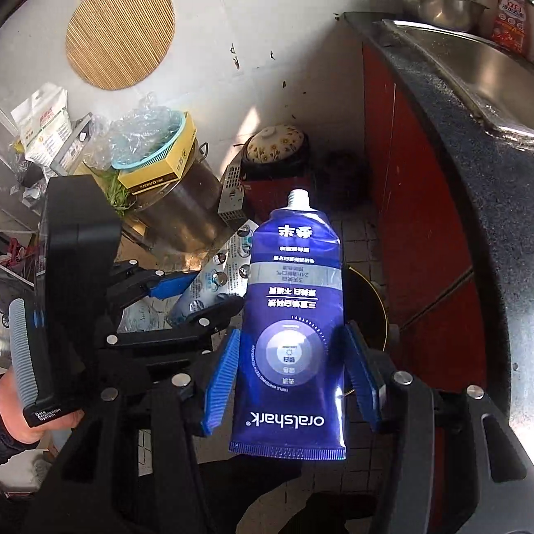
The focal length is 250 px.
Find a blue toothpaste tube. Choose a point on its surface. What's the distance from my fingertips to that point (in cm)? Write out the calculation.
Where the fingertips would meet: pixel (294, 338), depth ~ 12.9 cm
Blue toothpaste tube: pixel (289, 379), depth ~ 10.3 cm
Forward = object depth - fingertip depth = 10.3 - 12.9 = -2.6 cm
Right of the fingertips ~ -0.2 cm
Down from the fingertips ~ 1.2 cm
Distance = sqrt(forward**2 + right**2 + down**2) = sqrt((-2.6)**2 + (-0.2)**2 + 1.2**2) = 2.9 cm
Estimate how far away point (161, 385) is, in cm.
6.7
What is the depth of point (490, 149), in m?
0.16
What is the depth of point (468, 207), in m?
0.15
